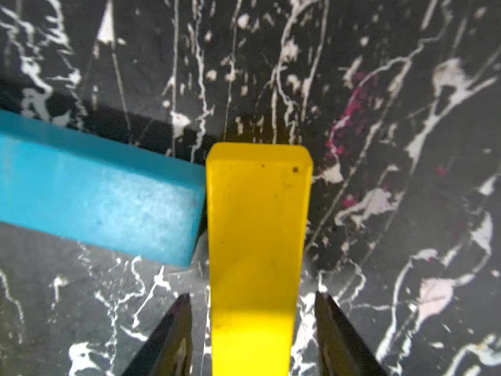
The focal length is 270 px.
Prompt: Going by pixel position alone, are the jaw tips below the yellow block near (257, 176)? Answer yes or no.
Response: Yes.

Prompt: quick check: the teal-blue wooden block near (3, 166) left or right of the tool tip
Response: left

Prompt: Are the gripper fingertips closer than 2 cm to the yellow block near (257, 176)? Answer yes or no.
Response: No.

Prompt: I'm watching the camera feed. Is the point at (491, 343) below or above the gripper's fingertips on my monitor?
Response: Below.

